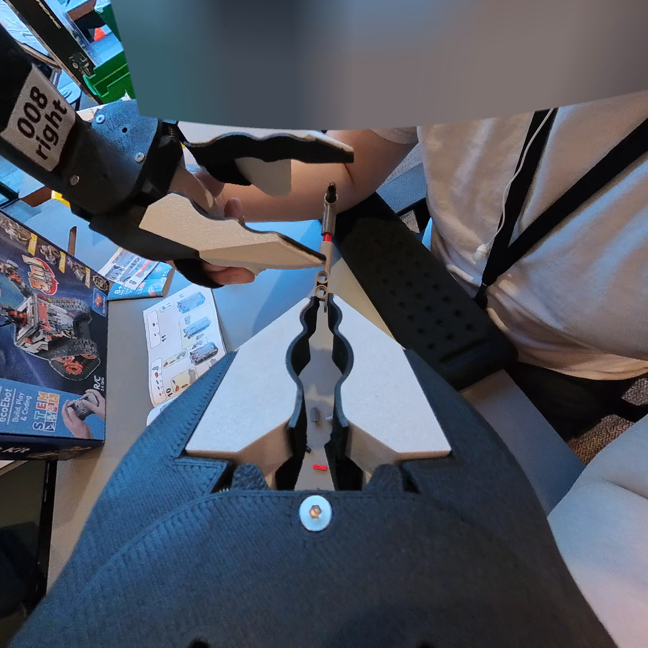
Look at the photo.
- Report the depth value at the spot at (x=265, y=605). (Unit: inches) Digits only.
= 1.6
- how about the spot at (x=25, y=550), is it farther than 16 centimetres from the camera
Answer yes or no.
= yes
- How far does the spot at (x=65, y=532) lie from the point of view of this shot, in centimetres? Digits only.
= 33.8
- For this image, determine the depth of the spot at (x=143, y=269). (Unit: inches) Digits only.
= 20.3
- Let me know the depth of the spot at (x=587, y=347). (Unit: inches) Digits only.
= 11.8
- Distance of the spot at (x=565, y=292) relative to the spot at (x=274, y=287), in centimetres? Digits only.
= 34.5
